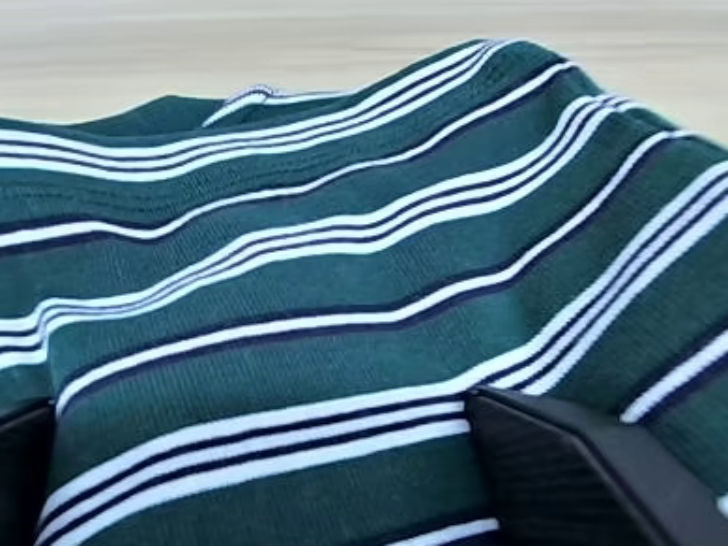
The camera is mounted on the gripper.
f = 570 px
[INFO] camera-nearest of the spot at (438, 230) and the spot at (534, 410): spot at (534, 410)
[INFO] nearest pick (the spot at (416, 447), the spot at (509, 318)): spot at (416, 447)
[INFO] the spot at (221, 399) depth (from camera) (cm): 8.7
